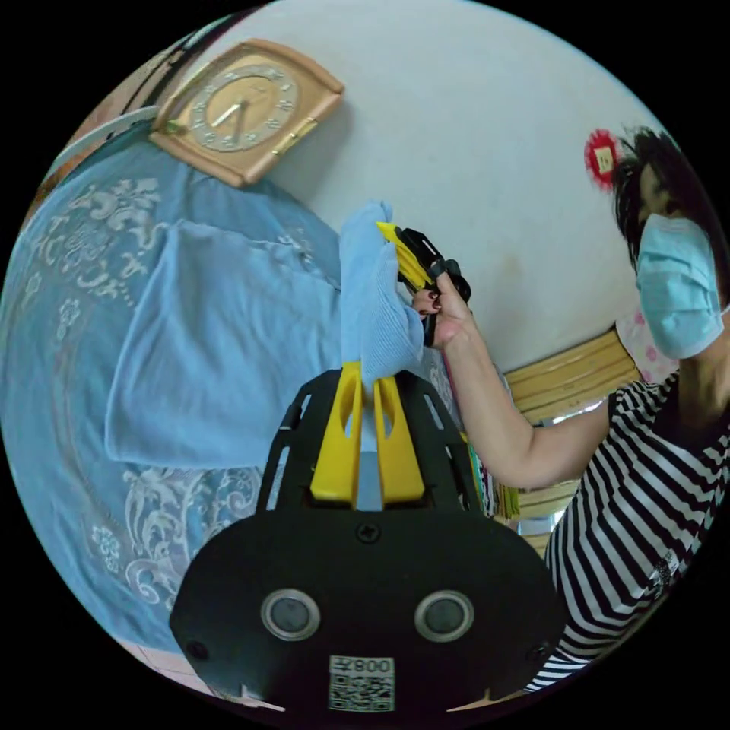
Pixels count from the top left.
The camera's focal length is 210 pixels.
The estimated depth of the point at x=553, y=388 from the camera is 183 cm.
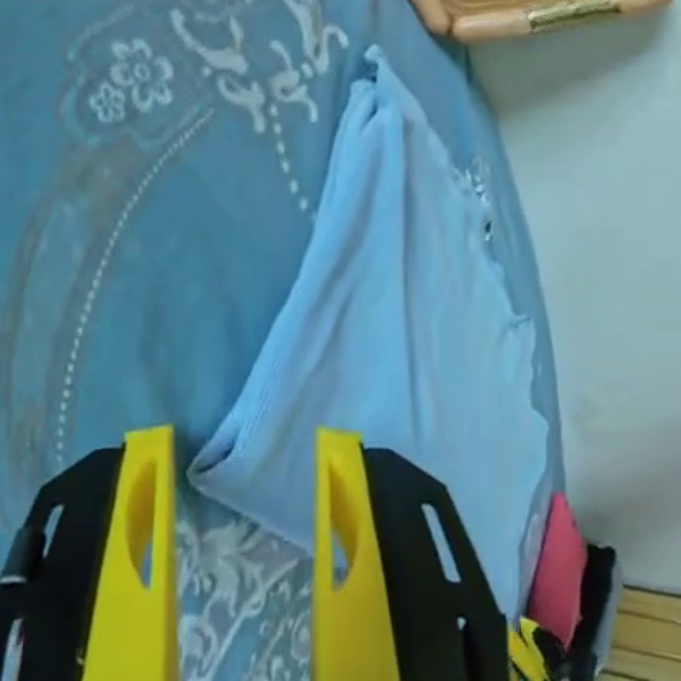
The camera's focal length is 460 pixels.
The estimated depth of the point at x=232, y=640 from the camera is 27 cm.
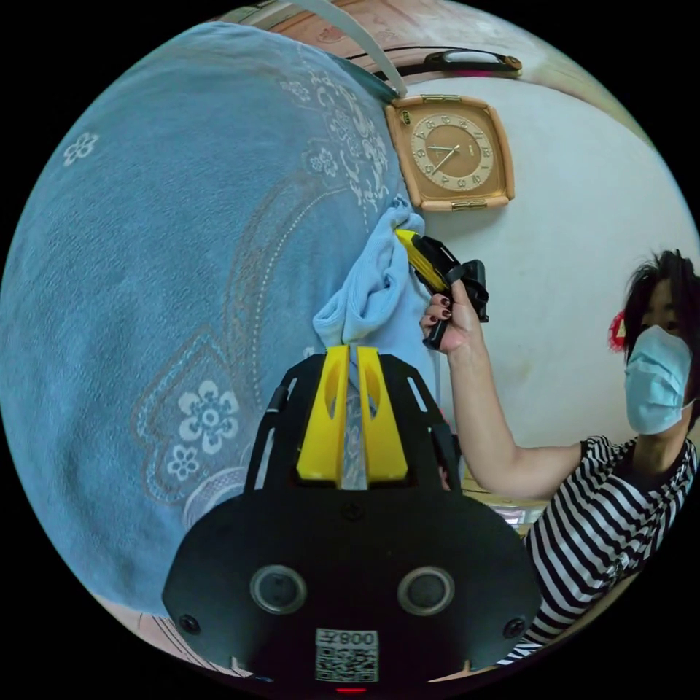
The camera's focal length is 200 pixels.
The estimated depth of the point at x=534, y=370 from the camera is 114 cm.
